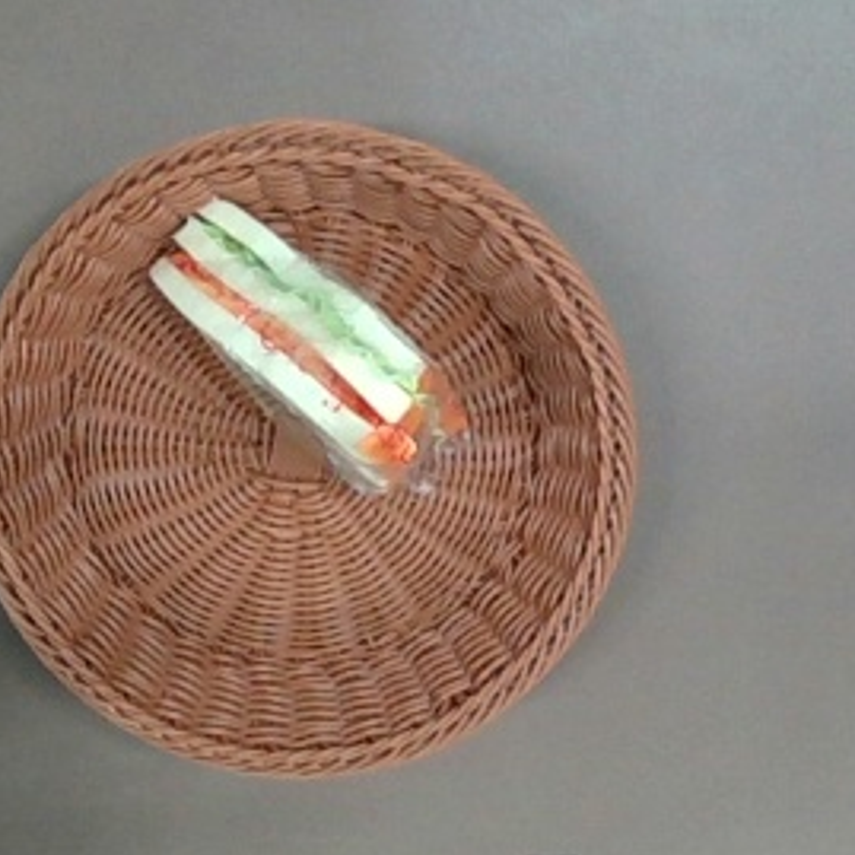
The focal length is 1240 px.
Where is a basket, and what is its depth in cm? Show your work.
Pixel: (259, 615)
Opposite edges: (1, 300), (598, 598)
Apparent span = sqrt((598 - 1)^2 + (598 - 300)^2) = 667 px
True span: about 29.4 cm
Distance = focal length * true span / apparent span = 1240 * 29.4 / 667 = 54.7 cm
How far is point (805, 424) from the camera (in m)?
0.59
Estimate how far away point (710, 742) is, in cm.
63.6
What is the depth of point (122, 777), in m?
0.64
